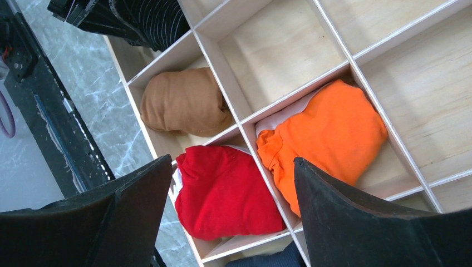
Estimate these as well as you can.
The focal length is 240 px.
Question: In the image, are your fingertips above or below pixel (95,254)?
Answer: above

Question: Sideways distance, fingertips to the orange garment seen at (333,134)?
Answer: 82 mm to the right

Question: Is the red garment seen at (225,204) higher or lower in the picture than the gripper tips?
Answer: lower

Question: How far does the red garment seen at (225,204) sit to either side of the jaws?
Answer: 9 mm to the left

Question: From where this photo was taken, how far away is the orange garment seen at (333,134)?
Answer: 198 mm

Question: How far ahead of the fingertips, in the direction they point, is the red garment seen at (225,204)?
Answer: 14 mm

